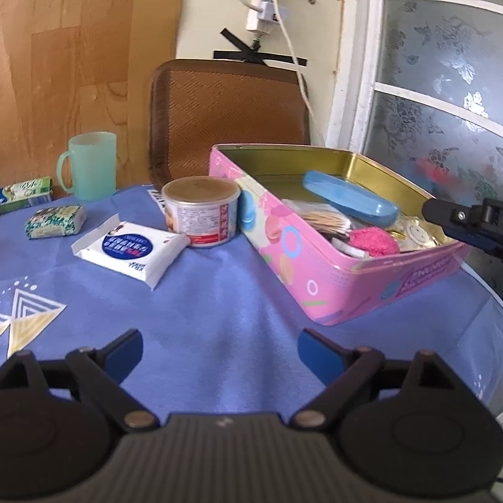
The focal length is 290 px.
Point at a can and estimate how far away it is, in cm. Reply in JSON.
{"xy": [201, 205], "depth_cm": 28.0}
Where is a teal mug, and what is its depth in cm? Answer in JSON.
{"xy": [92, 152], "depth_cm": 37.3}
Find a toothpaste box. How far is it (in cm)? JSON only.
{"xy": [31, 192], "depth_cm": 38.9}
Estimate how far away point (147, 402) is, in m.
0.165
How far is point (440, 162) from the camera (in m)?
0.451
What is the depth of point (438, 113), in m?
0.413
